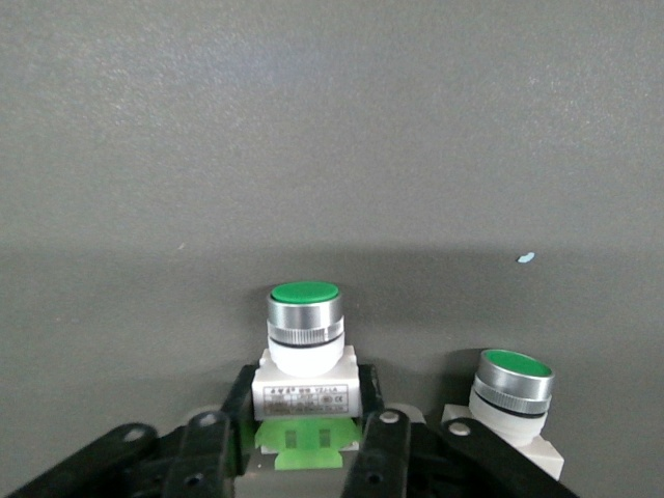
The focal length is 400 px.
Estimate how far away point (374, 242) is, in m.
0.16
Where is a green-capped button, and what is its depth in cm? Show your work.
Position in the image: (296, 293)
Edges: (272, 293), (338, 293)
Span in pixels = 338 - 272 = 66 px
Physical span ≈ 2.4 cm
Distance from the camera = focal length × physical span / span in pixels = 400 × 2.4 / 66 = 14.5 cm
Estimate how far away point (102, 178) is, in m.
0.15
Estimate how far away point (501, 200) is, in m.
0.16
